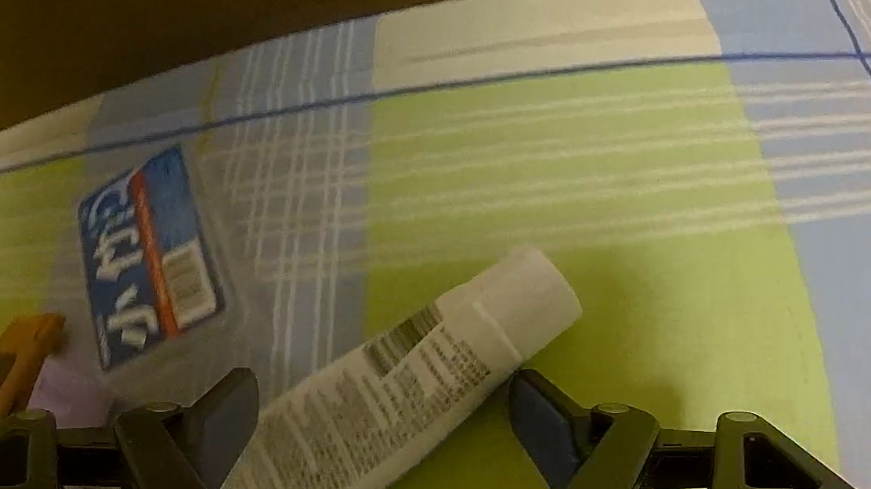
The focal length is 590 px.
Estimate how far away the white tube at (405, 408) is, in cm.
14.6
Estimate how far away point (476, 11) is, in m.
0.24
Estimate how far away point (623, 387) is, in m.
0.16
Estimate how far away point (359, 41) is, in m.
0.24
